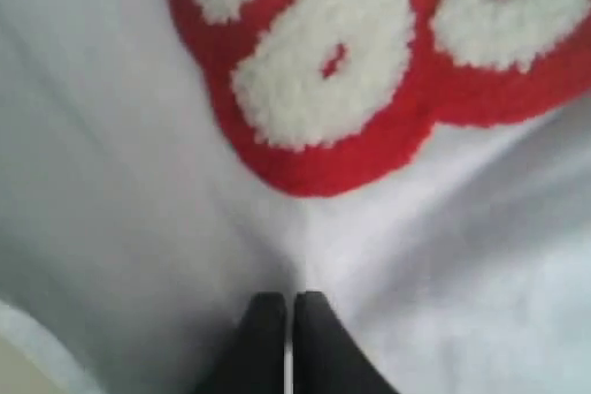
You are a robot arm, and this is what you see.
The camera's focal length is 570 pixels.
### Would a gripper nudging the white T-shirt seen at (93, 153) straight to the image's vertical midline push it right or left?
Right

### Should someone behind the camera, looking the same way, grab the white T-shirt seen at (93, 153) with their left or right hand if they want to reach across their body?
Right

